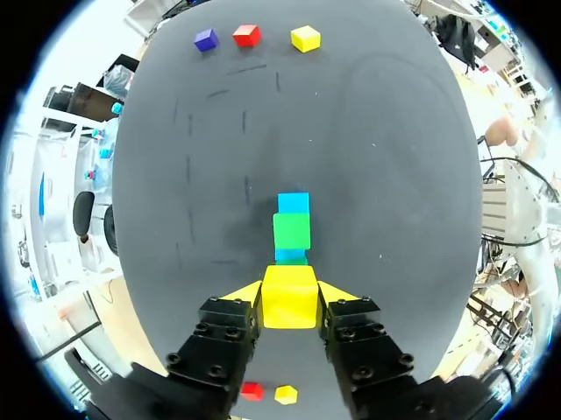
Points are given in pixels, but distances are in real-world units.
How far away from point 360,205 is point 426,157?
122 millimetres

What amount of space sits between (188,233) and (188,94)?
212 millimetres

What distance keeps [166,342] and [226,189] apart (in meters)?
0.348

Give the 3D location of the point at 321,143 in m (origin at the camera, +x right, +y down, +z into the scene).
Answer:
(0.037, -0.082, 0.201)

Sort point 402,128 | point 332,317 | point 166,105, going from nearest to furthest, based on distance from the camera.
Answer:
point 332,317
point 402,128
point 166,105

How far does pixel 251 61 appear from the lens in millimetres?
199

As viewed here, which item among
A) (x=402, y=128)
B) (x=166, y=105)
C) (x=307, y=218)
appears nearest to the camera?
(x=307, y=218)

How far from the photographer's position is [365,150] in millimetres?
197

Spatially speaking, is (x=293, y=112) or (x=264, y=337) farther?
(x=264, y=337)

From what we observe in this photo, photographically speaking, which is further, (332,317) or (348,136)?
(348,136)

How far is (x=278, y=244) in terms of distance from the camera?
152mm

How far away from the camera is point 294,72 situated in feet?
0.643

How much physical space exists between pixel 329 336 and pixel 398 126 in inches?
9.57

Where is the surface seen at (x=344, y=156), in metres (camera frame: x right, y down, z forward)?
(0.064, -0.067, 0.200)

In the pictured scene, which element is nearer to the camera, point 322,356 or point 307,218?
point 307,218

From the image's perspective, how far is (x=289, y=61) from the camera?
195 millimetres

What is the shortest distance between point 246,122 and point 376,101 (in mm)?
172

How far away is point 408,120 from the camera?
187mm

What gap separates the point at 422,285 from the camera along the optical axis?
20.1cm

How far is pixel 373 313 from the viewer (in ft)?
0.204

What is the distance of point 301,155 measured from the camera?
204 mm

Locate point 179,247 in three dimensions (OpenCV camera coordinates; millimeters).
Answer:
(-156, 47, 226)

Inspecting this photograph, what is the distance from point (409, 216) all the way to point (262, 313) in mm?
204
